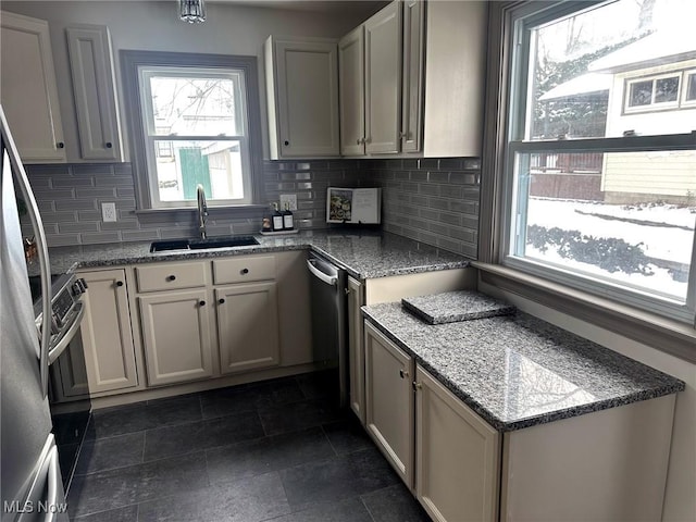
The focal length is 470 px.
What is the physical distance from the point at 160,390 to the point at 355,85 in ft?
7.44

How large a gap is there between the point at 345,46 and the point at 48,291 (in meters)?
2.45

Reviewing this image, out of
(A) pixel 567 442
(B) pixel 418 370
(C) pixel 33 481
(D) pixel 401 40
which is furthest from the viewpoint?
(D) pixel 401 40

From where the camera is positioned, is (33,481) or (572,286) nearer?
(33,481)

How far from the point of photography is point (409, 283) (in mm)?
2322

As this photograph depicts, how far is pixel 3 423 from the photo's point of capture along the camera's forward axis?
0.97m

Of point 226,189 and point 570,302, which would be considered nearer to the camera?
point 570,302

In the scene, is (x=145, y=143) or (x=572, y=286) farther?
(x=145, y=143)

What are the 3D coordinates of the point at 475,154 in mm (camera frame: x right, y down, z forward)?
(629, -522, 2301)

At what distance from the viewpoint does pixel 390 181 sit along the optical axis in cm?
335

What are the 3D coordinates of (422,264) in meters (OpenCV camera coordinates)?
(0.38, 0.02, 2.36)

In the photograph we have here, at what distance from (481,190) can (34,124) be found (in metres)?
2.47

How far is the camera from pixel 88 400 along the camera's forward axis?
2453 millimetres

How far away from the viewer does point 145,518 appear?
1916 mm

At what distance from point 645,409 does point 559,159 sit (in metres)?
1.00

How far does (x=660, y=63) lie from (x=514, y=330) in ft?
3.43

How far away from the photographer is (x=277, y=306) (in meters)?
3.01

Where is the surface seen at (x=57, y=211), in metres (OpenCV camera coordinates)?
(-1.86, -0.32, 2.98)

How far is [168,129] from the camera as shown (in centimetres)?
316

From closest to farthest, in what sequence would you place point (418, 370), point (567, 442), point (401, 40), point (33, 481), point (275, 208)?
1. point (33, 481)
2. point (567, 442)
3. point (418, 370)
4. point (401, 40)
5. point (275, 208)

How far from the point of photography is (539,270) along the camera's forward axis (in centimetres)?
204

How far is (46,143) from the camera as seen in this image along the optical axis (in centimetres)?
265

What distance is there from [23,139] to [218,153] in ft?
3.72
